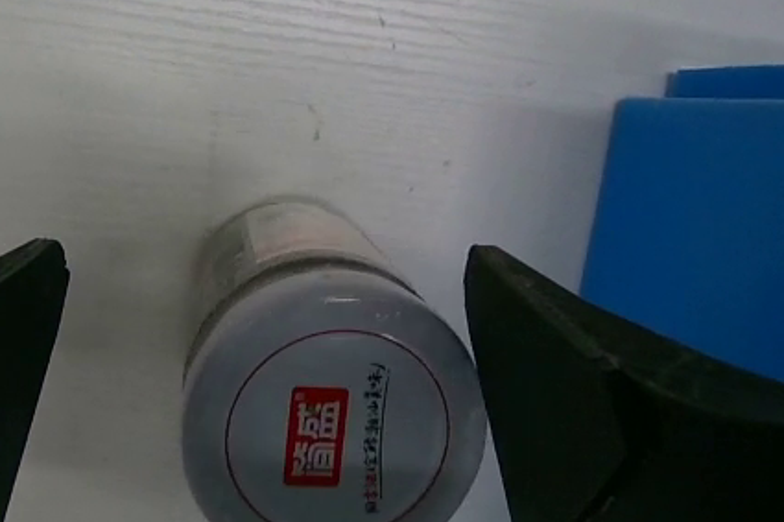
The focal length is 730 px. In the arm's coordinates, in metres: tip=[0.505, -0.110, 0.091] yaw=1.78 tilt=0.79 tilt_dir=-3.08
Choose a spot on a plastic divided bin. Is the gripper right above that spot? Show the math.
Plastic divided bin: at (740, 244)
Where the gripper would land: (259, 258)
Error right in the image ≈ 0.112 m
Error up in the image ≈ 0.000 m
Image right, in the arm's axes = (cos(yaw), sin(yaw)) = (cos(1.78), sin(1.78)) = (-0.208, 0.978)
Image up, in the arm's axes = (-sin(yaw), cos(yaw)) = (-0.978, -0.208)
Move = error right × image right + error up × image up = 0.112 × (-0.208, 0.978) + 0.000 × (-0.978, -0.208) = (-0.023, 0.110) m
New position = tip + move = (0.505, -0.110) + (-0.023, 0.110) = (0.482, 0.000) m
Length of the move = √((-0.023)² + 0.110²) = 0.112 m
Lined up (within 0.02 m)? 0.112 ≥ 0.02, so no
